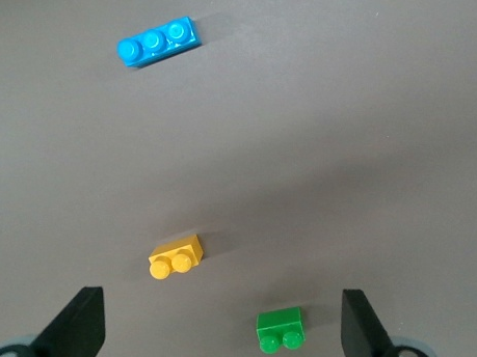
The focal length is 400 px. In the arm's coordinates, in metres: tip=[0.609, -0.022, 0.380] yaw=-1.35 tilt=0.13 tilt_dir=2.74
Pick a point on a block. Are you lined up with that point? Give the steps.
Block: at (177, 36)
Where the gripper would land: (265, 135)
Gap right in the image ~ -0.100 m
Gap up in the image ~ 0.128 m
Image right, in the arm's axes = (cos(yaw), sin(yaw)) = (cos(-1.35), sin(-1.35)) = (0.219, -0.976)
Image up, in the arm's axes = (-sin(yaw), cos(yaw)) = (0.976, 0.219)
Move = gap right * image right + gap up * image up = -0.100 * (0.219, -0.976) + 0.128 * (0.976, 0.219) = (0.103, 0.126) m
Goal = tip + move = (0.609, -0.022) + (0.103, 0.126) = (0.712, 0.104) m
Distance to move = sqrt(0.103**2 + 0.126**2) = 0.163 m
Lined up (within 0.02 m)? 0.163 >= 0.02, so no
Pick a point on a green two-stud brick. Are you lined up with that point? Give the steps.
Green two-stud brick: at (279, 327)
Where the gripper would land: (265, 135)
Gap right in the image ~ 0.016 m
Gap up in the image ~ -0.260 m
Image right, in the arm's axes = (cos(yaw), sin(yaw)) = (cos(-1.35), sin(-1.35)) = (0.219, -0.976)
Image up, in the arm's axes = (-sin(yaw), cos(yaw)) = (0.976, 0.219)
Move = gap right * image right + gap up * image up = 0.016 * (0.219, -0.976) + (-0.260) * (0.976, 0.219) = (-0.250, -0.073) m
Goal = tip + move = (0.609, -0.022) + (-0.250, -0.073) = (0.359, -0.095) m
Distance to move = sqrt((-0.250)**2 + (-0.073)**2) = 0.260 m
Lined up (within 0.02 m)? 0.260 >= 0.02, so no
